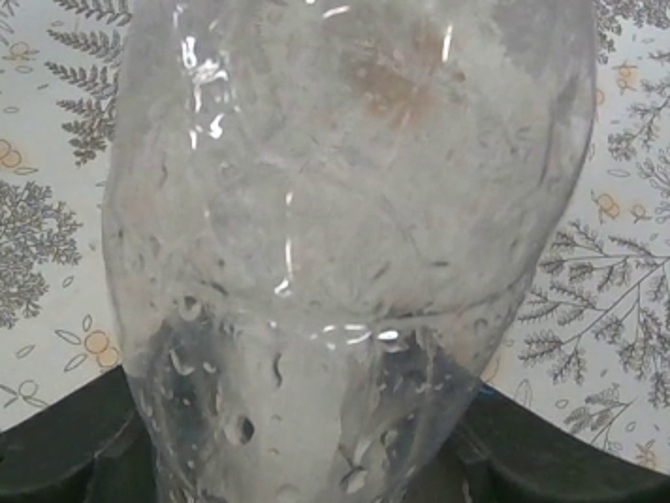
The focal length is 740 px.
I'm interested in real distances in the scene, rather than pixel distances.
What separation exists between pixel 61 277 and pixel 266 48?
0.869 feet

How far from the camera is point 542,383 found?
1.147ft

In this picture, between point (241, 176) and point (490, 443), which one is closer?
point (241, 176)

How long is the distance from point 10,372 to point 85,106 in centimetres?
12.3

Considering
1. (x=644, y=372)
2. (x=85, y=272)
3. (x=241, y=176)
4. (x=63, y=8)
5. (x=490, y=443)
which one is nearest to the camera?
(x=241, y=176)

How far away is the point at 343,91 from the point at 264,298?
19mm

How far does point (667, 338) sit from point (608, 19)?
19.4 cm

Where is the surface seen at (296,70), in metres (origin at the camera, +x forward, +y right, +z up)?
(0.062, -0.003, 0.015)

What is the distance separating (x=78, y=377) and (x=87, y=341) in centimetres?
1.5

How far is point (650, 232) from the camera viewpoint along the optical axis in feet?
1.30

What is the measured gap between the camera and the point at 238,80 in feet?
0.20

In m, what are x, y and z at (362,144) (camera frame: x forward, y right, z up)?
(0.063, 0.002, 0.009)

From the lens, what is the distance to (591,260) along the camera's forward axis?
38.1 cm

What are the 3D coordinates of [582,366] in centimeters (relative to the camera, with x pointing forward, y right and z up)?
(35.9, 11.8, -5.5)

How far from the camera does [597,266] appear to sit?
14.99 inches

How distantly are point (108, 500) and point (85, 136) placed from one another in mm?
280

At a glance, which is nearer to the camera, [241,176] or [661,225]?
[241,176]

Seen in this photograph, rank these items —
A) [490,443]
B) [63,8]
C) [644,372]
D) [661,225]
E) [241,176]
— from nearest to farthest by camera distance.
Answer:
[241,176] < [490,443] < [63,8] < [644,372] < [661,225]

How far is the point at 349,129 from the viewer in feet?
0.20

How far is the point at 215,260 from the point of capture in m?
0.06

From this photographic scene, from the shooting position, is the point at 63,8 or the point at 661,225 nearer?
the point at 63,8

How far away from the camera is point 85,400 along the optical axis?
9.6cm

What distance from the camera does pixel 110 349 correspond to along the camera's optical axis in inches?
11.75
